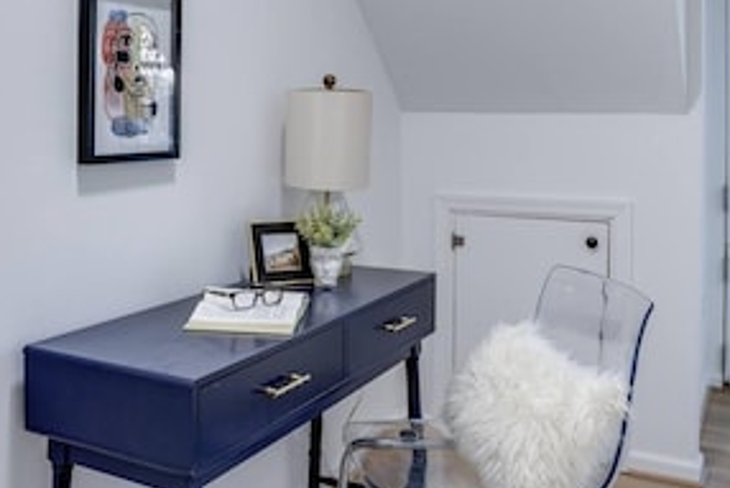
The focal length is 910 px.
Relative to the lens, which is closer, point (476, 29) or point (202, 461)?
point (202, 461)

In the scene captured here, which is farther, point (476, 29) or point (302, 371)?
point (476, 29)

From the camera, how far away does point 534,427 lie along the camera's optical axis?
2.02 meters

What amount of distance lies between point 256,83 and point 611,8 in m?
1.21

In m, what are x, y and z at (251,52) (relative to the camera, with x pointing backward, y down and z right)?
(-2.53, -0.55, -0.32)

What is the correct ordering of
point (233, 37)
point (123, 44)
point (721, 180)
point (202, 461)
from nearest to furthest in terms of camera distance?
point (202, 461) → point (123, 44) → point (233, 37) → point (721, 180)

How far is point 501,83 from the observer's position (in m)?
3.41

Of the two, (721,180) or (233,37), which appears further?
(721,180)

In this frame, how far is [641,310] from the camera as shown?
2150 mm

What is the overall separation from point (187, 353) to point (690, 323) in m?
2.22

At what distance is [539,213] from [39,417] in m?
2.23

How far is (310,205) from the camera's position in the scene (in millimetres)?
2619

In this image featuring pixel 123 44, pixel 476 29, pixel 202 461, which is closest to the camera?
pixel 202 461

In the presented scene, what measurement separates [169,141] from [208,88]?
0.82ft

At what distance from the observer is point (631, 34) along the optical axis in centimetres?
305

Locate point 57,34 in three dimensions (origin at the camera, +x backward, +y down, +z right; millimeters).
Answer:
(-1813, -437, -646)

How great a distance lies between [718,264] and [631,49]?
174cm

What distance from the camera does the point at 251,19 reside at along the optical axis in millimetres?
2522

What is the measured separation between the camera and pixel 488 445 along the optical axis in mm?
2081

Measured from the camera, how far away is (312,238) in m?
2.49

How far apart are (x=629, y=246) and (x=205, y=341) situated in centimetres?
203

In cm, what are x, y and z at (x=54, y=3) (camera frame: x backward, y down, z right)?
(-180, -50, -65)

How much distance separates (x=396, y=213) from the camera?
365 cm
